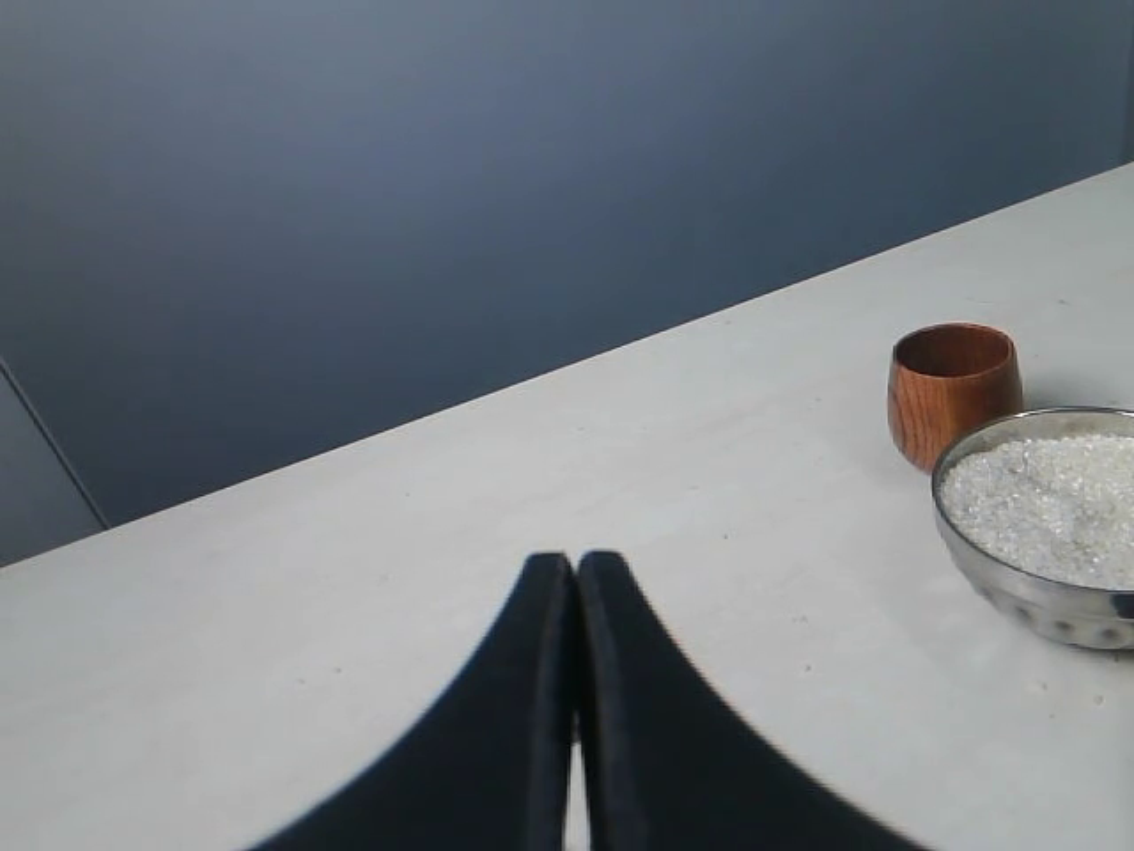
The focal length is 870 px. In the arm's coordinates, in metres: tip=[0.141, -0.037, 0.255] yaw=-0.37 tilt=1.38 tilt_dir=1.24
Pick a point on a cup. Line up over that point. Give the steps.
Cup: pixel (954, 389)
Where the gripper would land: below the image
Error right in the image ≈ 0.185 m
Error up in the image ≈ 0.347 m
Image right, in the arm's axes = (cos(yaw), sin(yaw)) = (cos(-0.37), sin(-0.37)) = (0.932, -0.362)
Image up, in the arm's axes = (-sin(yaw), cos(yaw)) = (0.362, 0.932)
Move = error right × image right + error up × image up = 0.185 × (0.932, -0.362) + 0.347 × (0.362, 0.932) = (0.298, 0.256) m
Target = tip + move = (0.141, -0.037) + (0.298, 0.256) = (0.439, 0.219) m
Length of the move = √(0.298² + 0.256²) = 0.393 m
Already lined up (within 0.02 m)? 0.393 ≥ 0.02, so no
